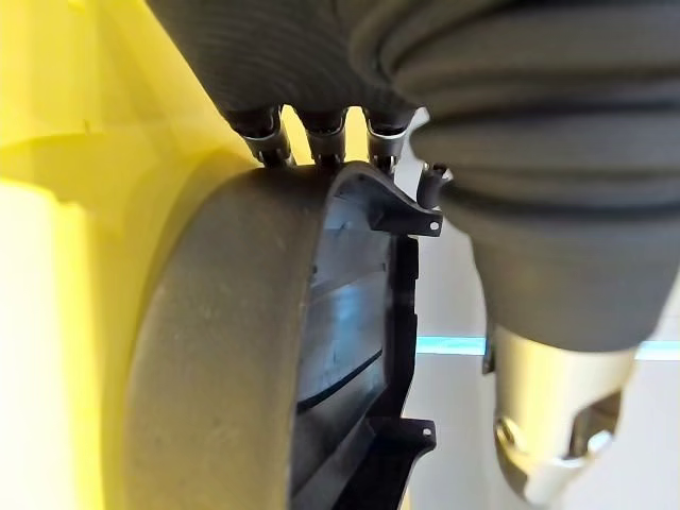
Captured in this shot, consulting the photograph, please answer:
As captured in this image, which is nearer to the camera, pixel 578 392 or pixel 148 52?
pixel 578 392

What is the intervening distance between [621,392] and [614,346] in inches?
0.62

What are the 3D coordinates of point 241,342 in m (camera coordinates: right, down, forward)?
(-0.029, 0.019, 0.091)

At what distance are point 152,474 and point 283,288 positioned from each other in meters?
0.06

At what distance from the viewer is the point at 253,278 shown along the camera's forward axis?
9.6cm

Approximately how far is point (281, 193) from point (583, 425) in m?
0.10

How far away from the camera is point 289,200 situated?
10.4 cm

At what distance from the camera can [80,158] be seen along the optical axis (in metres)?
0.09

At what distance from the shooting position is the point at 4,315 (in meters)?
0.07

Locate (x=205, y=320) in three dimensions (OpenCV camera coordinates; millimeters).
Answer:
(-41, 13, 96)

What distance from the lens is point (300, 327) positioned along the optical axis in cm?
8.8

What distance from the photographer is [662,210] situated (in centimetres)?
4.7

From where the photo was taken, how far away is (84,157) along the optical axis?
85 mm

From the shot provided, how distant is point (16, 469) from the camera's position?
0.257ft

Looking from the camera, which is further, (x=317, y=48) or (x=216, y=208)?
(x=216, y=208)

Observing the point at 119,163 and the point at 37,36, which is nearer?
the point at 37,36

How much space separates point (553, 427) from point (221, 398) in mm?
81

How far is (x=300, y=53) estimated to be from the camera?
67mm

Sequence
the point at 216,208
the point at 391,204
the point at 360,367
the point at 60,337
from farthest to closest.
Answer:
the point at 360,367
the point at 391,204
the point at 216,208
the point at 60,337

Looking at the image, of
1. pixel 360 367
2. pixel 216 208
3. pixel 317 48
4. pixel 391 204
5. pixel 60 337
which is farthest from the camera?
pixel 360 367

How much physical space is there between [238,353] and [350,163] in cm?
7.6

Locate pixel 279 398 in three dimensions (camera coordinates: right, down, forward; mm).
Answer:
(-17, 31, 83)
